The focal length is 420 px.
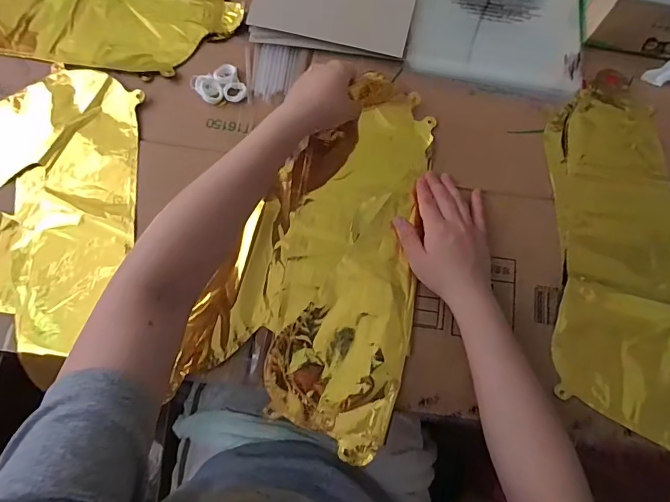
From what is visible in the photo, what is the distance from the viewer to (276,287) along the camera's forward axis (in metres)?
0.45

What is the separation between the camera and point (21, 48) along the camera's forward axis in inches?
20.65

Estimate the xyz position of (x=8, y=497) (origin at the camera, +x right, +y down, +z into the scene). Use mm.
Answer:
(-165, 125, 213)

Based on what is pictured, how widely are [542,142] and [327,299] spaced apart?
31.6cm

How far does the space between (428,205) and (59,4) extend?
0.53m

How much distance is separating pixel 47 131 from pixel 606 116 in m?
0.67

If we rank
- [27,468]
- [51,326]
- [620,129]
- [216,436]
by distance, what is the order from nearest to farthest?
[27,468] < [51,326] < [620,129] < [216,436]

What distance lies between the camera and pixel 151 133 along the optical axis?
0.49 meters

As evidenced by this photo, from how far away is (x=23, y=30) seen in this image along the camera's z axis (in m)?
0.53

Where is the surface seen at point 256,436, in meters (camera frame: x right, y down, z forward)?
(-0.101, 0.240, 0.543)

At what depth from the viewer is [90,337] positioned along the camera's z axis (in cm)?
30.4

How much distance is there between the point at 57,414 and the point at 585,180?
54.2cm

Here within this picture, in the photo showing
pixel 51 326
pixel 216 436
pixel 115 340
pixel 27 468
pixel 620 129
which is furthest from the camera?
pixel 216 436

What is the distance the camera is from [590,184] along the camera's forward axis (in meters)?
0.48

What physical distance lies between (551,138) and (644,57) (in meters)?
0.17

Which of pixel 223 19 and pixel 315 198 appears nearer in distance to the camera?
pixel 315 198

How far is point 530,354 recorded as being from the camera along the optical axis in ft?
1.46

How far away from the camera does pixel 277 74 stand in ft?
1.68

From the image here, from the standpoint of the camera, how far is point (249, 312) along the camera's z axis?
445 mm

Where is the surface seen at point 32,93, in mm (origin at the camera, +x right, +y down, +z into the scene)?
(-355, -185, 496)

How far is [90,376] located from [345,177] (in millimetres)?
320

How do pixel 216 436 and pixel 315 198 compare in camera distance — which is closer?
pixel 315 198

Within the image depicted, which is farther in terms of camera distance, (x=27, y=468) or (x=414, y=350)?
(x=414, y=350)
